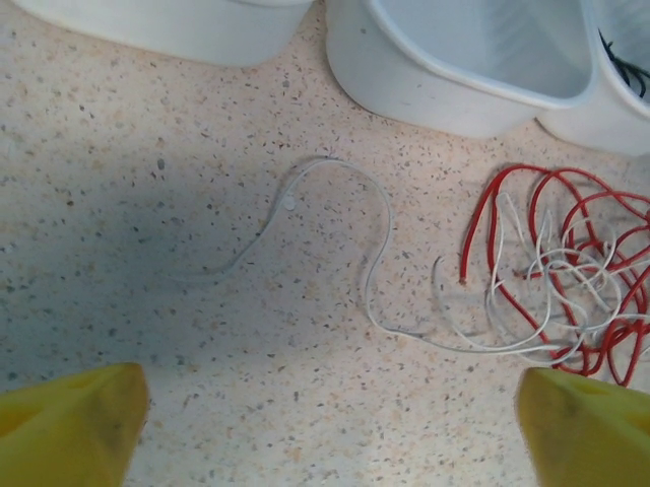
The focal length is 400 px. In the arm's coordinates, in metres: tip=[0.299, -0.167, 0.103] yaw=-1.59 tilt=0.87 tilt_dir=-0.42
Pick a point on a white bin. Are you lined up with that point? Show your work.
White bin: pixel (529, 58)
Spot straight below the gripper: (243, 377)
Offset right in the picture ~ 0.176 m
Offset up in the picture ~ 0.208 m
Picture right, in the arm's axes = (cos(yaw), sin(yaw)) = (cos(-1.59), sin(-1.59)) = (-0.019, -1.000)
Picture up, in the arm's axes = (-sin(yaw), cos(yaw)) = (1.000, -0.019)
Move = offset right * picture right + offset up * picture up = 0.176 * (-0.019, -1.000) + 0.208 * (1.000, -0.019) = (0.205, -0.180) m
Goal = tip + move = (0.299, -0.167) + (0.205, -0.180) = (0.504, -0.347) m
Distance to move = sqrt(0.205**2 + (-0.180)**2) = 0.273 m
Lined up (within 0.02 m)? 0.273 >= 0.02, so no
